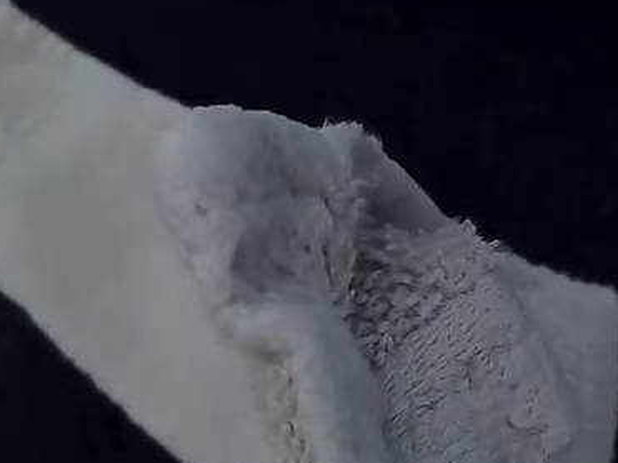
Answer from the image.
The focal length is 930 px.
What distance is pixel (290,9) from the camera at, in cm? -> about 33.3 centimeters
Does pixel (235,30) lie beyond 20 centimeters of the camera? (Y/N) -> Y
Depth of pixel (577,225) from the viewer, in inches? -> about 9.6 inches
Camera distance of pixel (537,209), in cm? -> about 25.2 centimeters
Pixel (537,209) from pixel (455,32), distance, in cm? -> about 7.4 centimeters
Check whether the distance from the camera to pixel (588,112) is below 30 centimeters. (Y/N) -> Y
